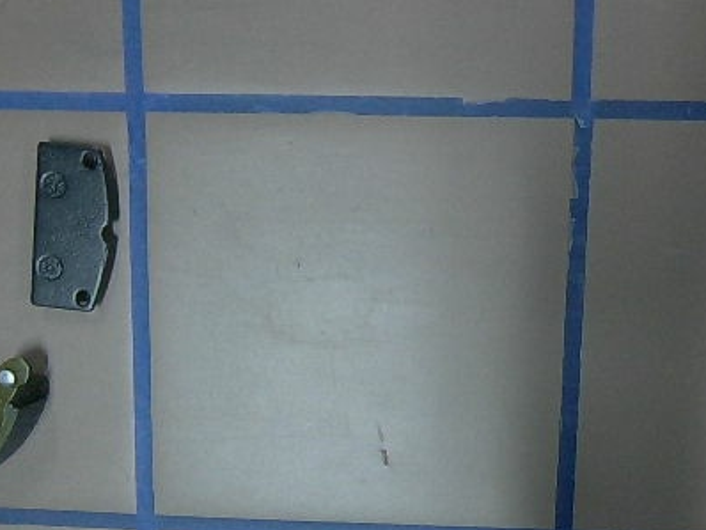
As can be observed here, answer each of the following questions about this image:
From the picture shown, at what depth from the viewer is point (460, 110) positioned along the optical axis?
0.435 m

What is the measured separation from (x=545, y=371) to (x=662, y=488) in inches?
3.70

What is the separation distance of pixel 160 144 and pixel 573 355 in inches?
9.80

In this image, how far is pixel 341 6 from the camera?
0.436m

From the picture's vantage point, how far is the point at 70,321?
1.561ft

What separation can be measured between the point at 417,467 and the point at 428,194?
152 mm

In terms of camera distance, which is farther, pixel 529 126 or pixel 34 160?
pixel 34 160

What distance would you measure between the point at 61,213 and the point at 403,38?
202 millimetres

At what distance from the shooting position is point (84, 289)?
1.514 ft

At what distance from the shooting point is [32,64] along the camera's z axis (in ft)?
1.513

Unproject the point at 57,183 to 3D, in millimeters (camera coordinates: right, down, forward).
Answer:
(-154, -42, 456)

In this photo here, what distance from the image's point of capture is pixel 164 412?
474 millimetres

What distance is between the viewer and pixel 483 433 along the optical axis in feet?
1.483

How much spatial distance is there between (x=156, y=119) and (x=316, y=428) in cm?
18.7

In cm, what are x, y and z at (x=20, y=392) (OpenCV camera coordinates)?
(-17.8, 6.9, 46.4)

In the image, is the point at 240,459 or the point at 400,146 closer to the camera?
the point at 400,146

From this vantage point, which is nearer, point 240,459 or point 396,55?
point 396,55

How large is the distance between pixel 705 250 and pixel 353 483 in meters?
0.231

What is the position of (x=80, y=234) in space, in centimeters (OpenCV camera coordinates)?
(-14.3, -1.5, 45.8)

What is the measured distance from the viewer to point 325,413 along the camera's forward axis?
46.3 cm

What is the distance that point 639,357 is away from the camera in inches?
17.19
